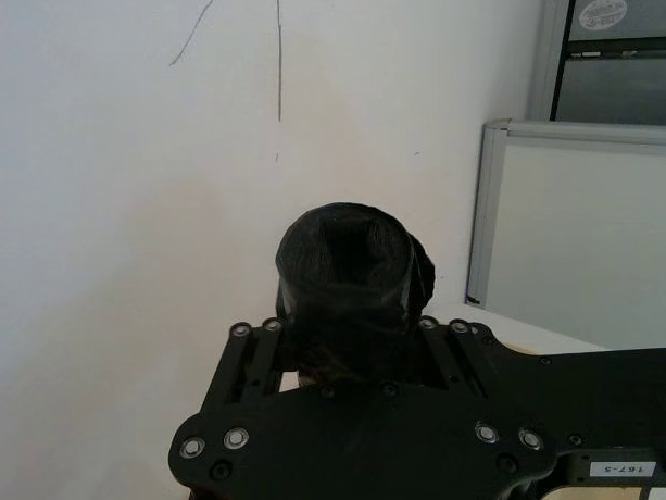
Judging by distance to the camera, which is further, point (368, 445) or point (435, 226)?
point (435, 226)

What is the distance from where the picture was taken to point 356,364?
0.128m

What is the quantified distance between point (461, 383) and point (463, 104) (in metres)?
0.458

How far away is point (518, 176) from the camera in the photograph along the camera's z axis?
1.975 ft

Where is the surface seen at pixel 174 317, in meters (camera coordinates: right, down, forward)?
(-0.094, 0.040, 0.254)

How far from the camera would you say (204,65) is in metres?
0.226

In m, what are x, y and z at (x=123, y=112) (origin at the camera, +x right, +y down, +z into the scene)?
(-0.097, -0.064, 0.198)

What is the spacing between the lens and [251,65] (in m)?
0.250

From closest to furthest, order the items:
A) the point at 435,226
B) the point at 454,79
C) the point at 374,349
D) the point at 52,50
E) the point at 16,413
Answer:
the point at 374,349, the point at 52,50, the point at 16,413, the point at 454,79, the point at 435,226

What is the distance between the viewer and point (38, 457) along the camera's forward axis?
20.4 cm

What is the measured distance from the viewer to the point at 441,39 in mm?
430

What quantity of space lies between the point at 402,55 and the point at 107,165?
279 millimetres

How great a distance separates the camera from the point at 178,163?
0.228 meters

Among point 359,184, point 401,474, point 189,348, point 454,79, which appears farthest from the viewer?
point 454,79

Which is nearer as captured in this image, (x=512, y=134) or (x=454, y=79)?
(x=454, y=79)

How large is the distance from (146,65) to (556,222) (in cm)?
56.8

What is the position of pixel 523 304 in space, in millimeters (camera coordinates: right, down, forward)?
(298, 86, 664)

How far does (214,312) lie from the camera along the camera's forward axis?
0.918 feet

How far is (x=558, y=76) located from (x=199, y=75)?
0.739 m

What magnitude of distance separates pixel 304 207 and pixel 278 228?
0.099 feet

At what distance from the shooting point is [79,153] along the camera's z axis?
0.613 feet

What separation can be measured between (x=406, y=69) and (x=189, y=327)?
292 millimetres
